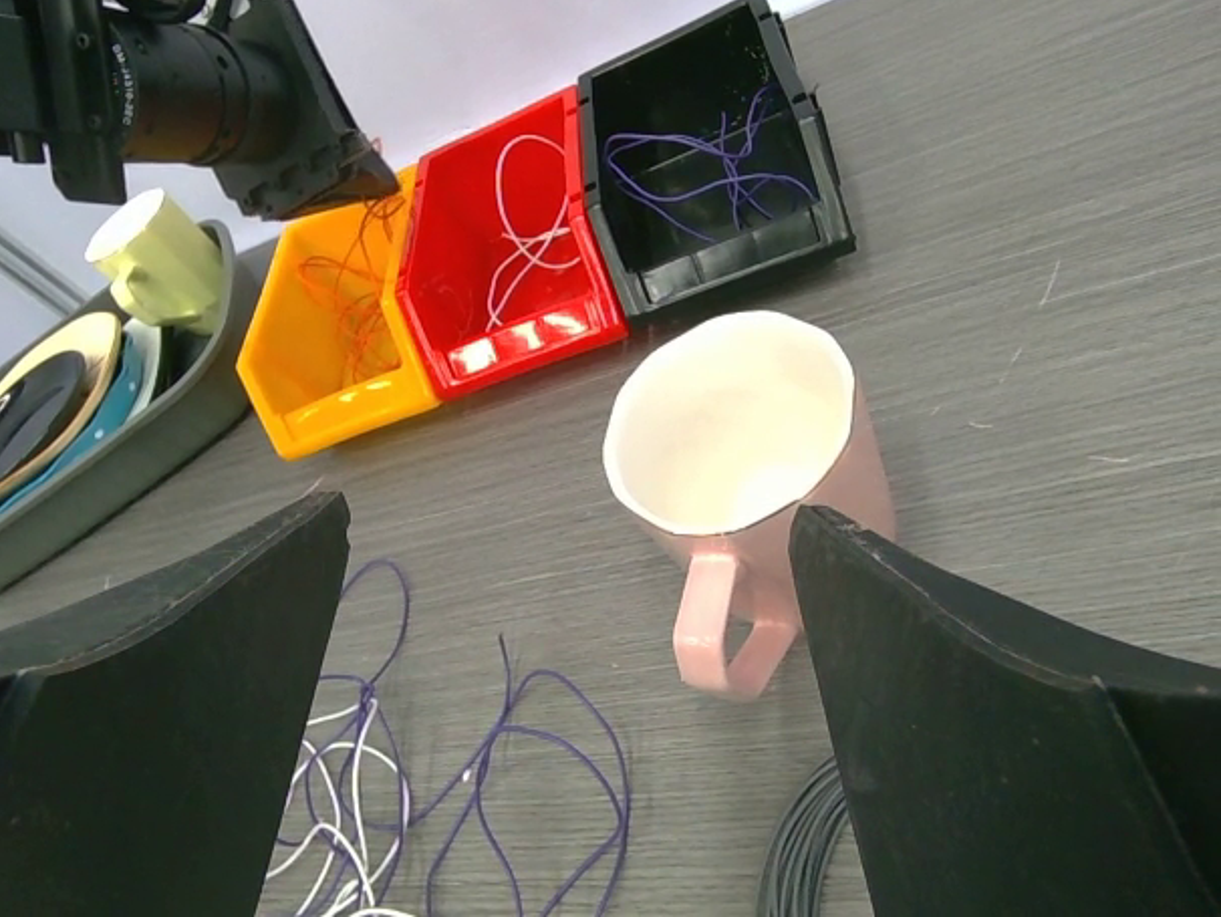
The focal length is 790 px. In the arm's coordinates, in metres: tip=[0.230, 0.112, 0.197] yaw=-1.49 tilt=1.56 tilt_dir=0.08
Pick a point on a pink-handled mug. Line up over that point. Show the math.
Pink-handled mug: pixel (740, 424)
Spot straight below the gripper: (823, 782)
Error right in the picture ≈ 0.009 m (measured parallel to the ground, though from here the point appears left of the landing spot)
Error up in the picture ≈ 0.104 m
Picture right, in the arm's axes = (cos(yaw), sin(yaw)) = (cos(-1.49), sin(-1.49)) = (0.081, -0.997)
Picture up, in the arm's axes = (-sin(yaw), cos(yaw)) = (0.997, 0.081)
Move = error right × picture right + error up × picture up = 0.009 × (0.081, -0.997) + 0.104 × (0.997, 0.081) = (0.104, -0.001) m
New position = tip + move = (0.230, 0.112) + (0.104, -0.001) = (0.334, 0.111) m
Length of the move = √(0.104² + (-0.001)²) = 0.104 m
Already lined up (within 0.02 m)? 0.104 ≥ 0.02, so no
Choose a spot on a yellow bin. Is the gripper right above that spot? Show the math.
Yellow bin: pixel (331, 371)
Spot straight below the gripper: (823, 782)
Error right in the picture ≈ -0.280 m
Error up in the picture ≈ 0.303 m
Picture right, in the arm's axes = (cos(yaw), sin(yaw)) = (cos(-1.49), sin(-1.49)) = (0.081, -0.997)
Picture up, in the arm's axes = (-sin(yaw), cos(yaw)) = (0.997, 0.081)
Move = error right × picture right + error up × picture up = -0.280 × (0.081, -0.997) + 0.303 × (0.997, 0.081) = (0.279, 0.304) m
New position = tip + move = (0.230, 0.112) + (0.279, 0.304) = (0.509, 0.416) m
Length of the move = √(0.279² + 0.304²) = 0.413 m
Lined up (within 0.02 m)? 0.413 ≥ 0.02, so no
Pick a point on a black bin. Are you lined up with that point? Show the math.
Black bin: pixel (722, 75)
Spot straight below the gripper: (823, 782)
Error right in the picture ≈ 0.029 m (measured parallel to the ground, though from here the point appears left of the landing spot)
Error up in the picture ≈ 0.395 m
Picture right, in the arm's axes = (cos(yaw), sin(yaw)) = (cos(-1.49), sin(-1.49)) = (0.081, -0.997)
Picture up, in the arm's axes = (-sin(yaw), cos(yaw)) = (0.997, 0.081)
Move = error right × picture right + error up × picture up = 0.029 × (0.081, -0.997) + 0.395 × (0.997, 0.081) = (0.396, 0.003) m
New position = tip + move = (0.230, 0.112) + (0.396, 0.003) = (0.626, 0.115) m
Length of the move = √(0.396² + 0.003²) = 0.396 m
Lined up (within 0.02 m)? 0.396 ≥ 0.02, so no
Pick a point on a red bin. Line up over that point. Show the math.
Red bin: pixel (506, 293)
Spot straight below the gripper: (823, 782)
Error right in the picture ≈ -0.147 m
Error up in the picture ≈ 0.327 m
Picture right, in the arm's axes = (cos(yaw), sin(yaw)) = (cos(-1.49), sin(-1.49)) = (0.081, -0.997)
Picture up, in the arm's axes = (-sin(yaw), cos(yaw)) = (0.997, 0.081)
Move = error right × picture right + error up × picture up = -0.147 × (0.081, -0.997) + 0.327 × (0.997, 0.081) = (0.314, 0.173) m
New position = tip + move = (0.230, 0.112) + (0.314, 0.173) = (0.544, 0.285) m
Length of the move = √(0.314² + 0.173²) = 0.359 m
Already lined up (within 0.02 m)? 0.359 ≥ 0.02, so no
